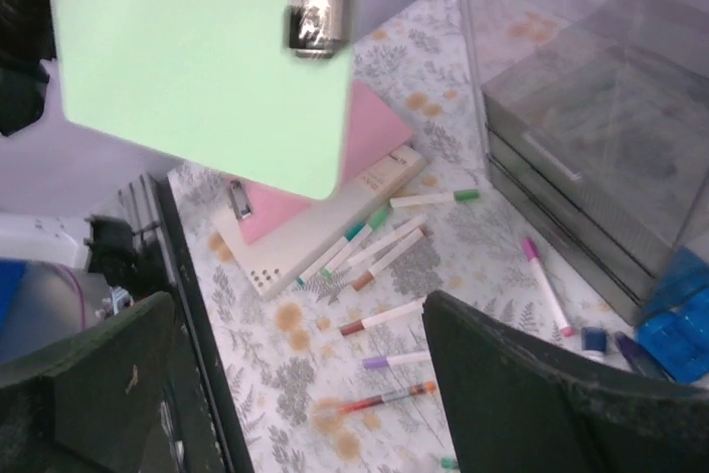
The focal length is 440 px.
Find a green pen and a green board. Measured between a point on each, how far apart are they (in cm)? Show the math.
Green pen: pixel (378, 215), depth ≈ 62.1 cm
Green board: pixel (186, 81), depth ≈ 25.6 cm
Difference across the image ≈ 18.5 cm
Depth difference = 62.1 - 25.6 = 36.5 cm
Distance = sqrt(difference across the image^2 + depth difference^2) = sqrt(18.5^2 + 36.5^2) = 40.9 cm
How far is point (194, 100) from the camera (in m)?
0.255
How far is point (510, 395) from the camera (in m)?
0.087
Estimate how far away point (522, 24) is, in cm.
33.2
